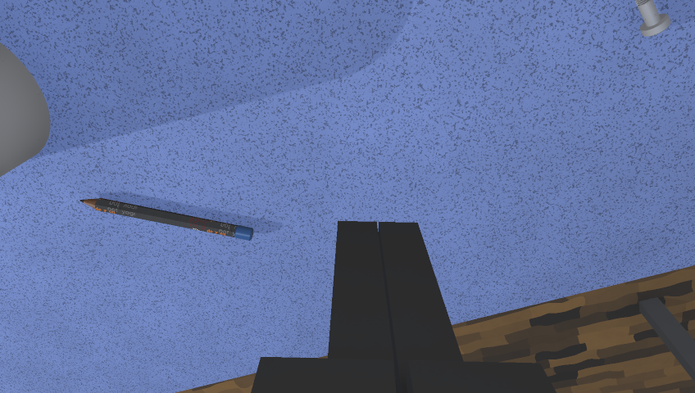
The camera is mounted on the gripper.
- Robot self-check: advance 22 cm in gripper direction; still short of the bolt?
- No
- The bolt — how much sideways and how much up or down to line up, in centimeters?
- Right by 13.5 cm, up by 7.0 cm
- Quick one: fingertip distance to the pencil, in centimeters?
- 18.4 cm
